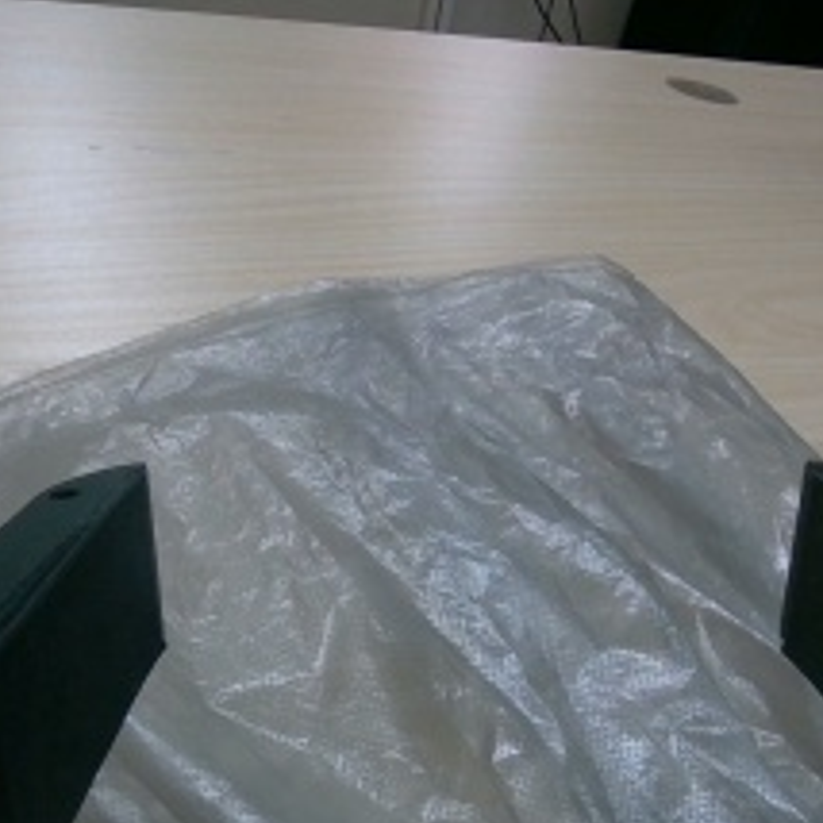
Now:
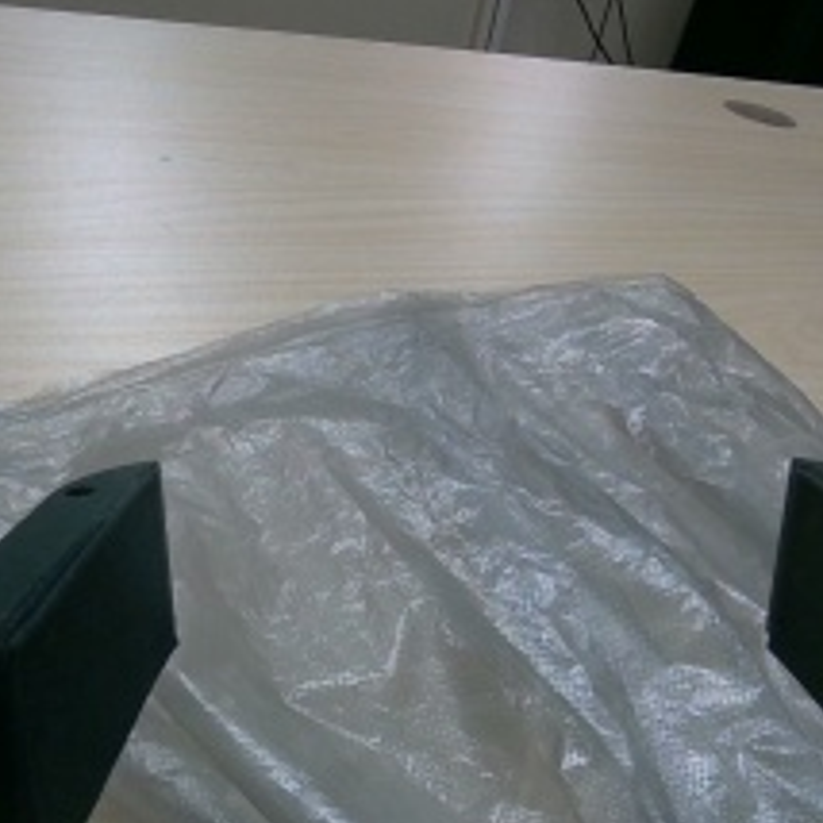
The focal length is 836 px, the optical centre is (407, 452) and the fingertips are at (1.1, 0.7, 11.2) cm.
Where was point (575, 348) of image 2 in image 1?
[513, 333]
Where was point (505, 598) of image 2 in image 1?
[438, 589]
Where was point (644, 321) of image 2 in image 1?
[581, 303]
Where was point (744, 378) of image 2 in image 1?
[681, 358]
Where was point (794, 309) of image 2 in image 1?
[734, 286]
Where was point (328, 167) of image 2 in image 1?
[265, 153]
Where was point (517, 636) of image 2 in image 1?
[450, 628]
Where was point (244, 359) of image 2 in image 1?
[173, 353]
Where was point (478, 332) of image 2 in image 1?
[415, 319]
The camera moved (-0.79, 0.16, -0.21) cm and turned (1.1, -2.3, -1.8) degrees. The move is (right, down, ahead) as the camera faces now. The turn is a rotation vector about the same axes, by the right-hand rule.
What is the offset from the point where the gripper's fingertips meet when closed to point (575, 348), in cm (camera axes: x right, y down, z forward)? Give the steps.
Match in image 1: (513, 333)
Lens distortion: small
With the camera's turn undone = (513, 333) rotated by (-1.1, 2.3, 1.8) degrees = (550, 353)
Shift in x = 550 - 575 = -25 px
Pixels from centre = 550 - 407 = 143 px
Depth = (focal length · move right - pixels from centre · move ahead) / shift = (836 · (-0.79) - 143 · (-0.21)) / (-25) = (-660.44 - (-30.03)) / (-25) = -630.41 / (-25) = 25.2 cm
Right of the camera = (x - centre x) · depth / focal length = (575 - 407) · 25.2 / 836 = 5.1 cm
Down from the camera = (y - centre y) · depth / focal length = (348 - 452) · 25.2 / 836 = -3.1 cm
Offset = (right, down, depth) - fingertips = (5.1, -3.1, 25.2) - (1.1, 0.7, 11.2) = (4.0, -3.8, 14.0) cm
Between the fingers? no
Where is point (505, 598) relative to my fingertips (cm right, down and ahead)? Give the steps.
Match in image 1: (438, 589)
Lens distortion: small
With the camera's turn undone = (438, 589) rotated by (-1.1, 2.3, 1.8) degrees = (467, 607)
Shift in x = 467 - 505 = -38 px
Pixels from centre = 467 - 407 = 60 px
Depth = (focal length · move right - pixels from centre · move ahead) / shift = (836 · (-0.79) - 60 · (-0.21)) / (-38) = (-660.44 - (-12.6)) / (-38) = -647.84 / (-38) = 17.0 cm
Right of the camera = (x - centre x) · depth / focal length = (505 - 407) · 17.0 / 836 = 2.0 cm
Down from the camera = (y - centre y) · depth / focal length = (598 - 452) · 17.0 / 836 = 3.0 cm
Offset = (right, down, depth) - fingertips = (2.0, 3.0, 17.0) - (1.1, 0.7, 11.2) = (0.9, 2.3, 5.8) cm
Between the fingers? no
